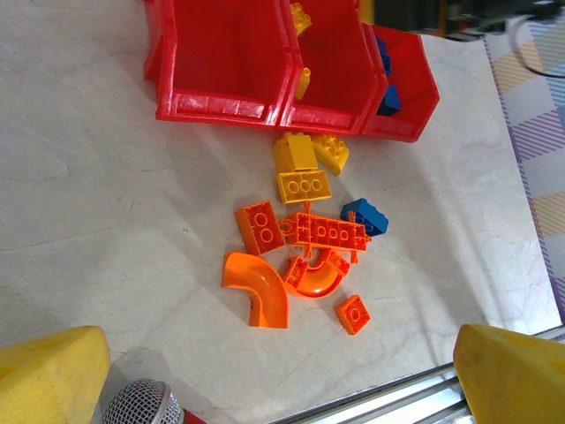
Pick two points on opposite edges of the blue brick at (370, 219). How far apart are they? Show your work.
Real size: about 5.7 cm
Edges: (345, 204), (387, 229)
Apparent size = sqrt((387 - 345)^2 + (229 - 204)^2) = 49 px
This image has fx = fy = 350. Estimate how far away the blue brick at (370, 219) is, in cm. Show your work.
Depth = focal length * real size / apparent size = 350 * 5.7 / 49 = 40.7 cm
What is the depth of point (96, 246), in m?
0.27
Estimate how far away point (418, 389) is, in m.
0.42
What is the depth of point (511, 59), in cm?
81.5
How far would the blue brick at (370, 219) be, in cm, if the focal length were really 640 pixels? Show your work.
Depth = focal length * real size / apparent size = 640 * 5.7 / 49 = 74.4 cm
